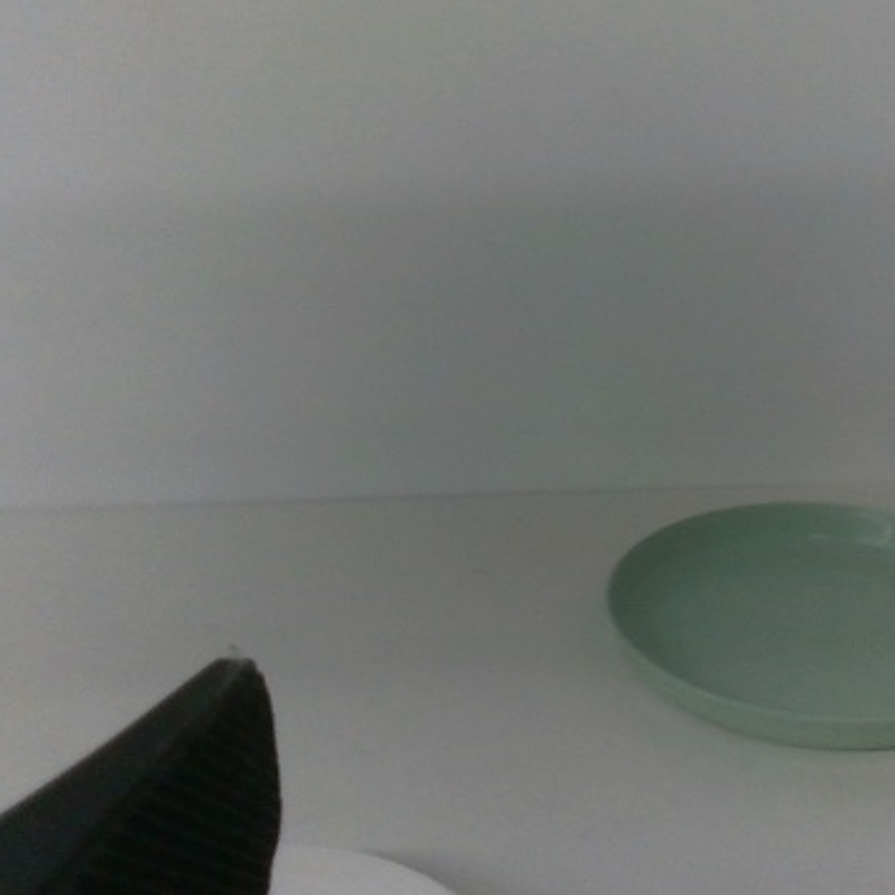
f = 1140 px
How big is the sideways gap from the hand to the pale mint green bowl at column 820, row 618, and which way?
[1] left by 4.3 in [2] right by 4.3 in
2
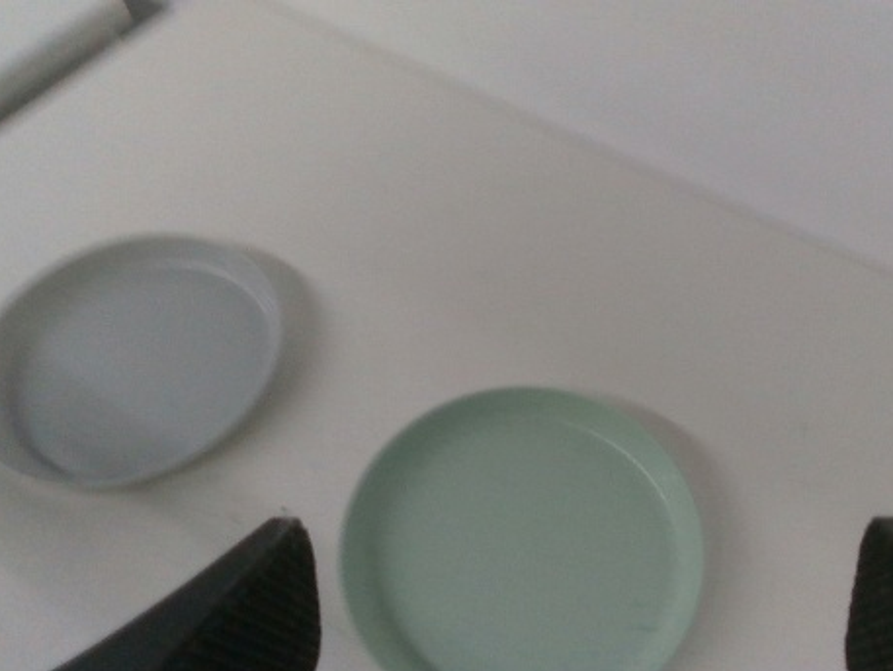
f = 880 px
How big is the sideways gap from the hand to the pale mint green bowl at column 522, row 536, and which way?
left by 0.6 in
